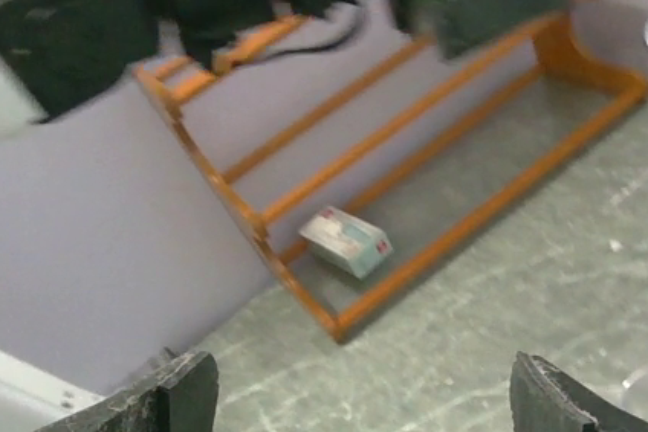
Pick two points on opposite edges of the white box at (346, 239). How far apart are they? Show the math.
Real size ≈ 6.1 cm
Edge pixels: (333, 265), (357, 219)
Apparent size = √((357 − 333)² + (265 − 219)²) = 52 px
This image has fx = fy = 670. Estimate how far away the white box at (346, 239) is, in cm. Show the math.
Distance from the camera = focal length × real size / apparent size = 670 × 6.1 / 52 = 78.6 cm
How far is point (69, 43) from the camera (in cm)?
30.5
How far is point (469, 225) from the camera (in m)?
0.760
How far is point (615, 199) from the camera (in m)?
0.720
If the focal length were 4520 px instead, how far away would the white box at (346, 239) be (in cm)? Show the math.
Distance from the camera = focal length × real size / apparent size = 4520 × 6.1 / 52 = 530.2 cm
